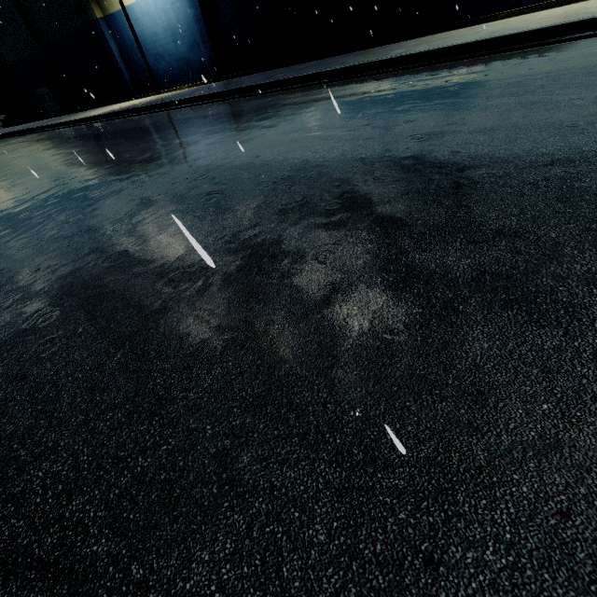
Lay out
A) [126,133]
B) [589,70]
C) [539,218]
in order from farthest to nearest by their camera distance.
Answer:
[126,133]
[589,70]
[539,218]

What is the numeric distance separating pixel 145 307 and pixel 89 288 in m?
0.75

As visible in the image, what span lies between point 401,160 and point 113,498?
11.4 feet

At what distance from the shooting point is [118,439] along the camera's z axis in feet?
4.35

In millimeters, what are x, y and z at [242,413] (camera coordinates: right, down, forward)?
(-242, 501, 1299)

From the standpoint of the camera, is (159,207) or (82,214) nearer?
(159,207)

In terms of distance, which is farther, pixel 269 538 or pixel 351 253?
pixel 351 253

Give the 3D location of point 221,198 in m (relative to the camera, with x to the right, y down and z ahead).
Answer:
(-0.87, -1.14, 3.38)

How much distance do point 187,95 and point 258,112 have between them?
876cm

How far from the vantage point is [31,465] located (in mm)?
1318

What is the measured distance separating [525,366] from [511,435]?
0.32 meters

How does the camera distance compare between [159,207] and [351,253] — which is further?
[159,207]

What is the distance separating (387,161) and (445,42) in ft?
27.9

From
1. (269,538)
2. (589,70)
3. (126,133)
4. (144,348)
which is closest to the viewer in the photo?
(269,538)

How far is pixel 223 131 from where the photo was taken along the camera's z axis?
6.45m

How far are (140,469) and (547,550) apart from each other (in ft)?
4.49

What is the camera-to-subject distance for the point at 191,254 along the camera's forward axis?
251cm

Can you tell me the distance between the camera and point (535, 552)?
31.8 inches

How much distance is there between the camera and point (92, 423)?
1421 millimetres

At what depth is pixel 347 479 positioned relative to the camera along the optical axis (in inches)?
40.5

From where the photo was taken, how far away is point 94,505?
1.13 metres

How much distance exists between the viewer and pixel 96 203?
13.9ft

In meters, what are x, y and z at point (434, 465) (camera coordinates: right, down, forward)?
(0.46, 0.56, 1.01)
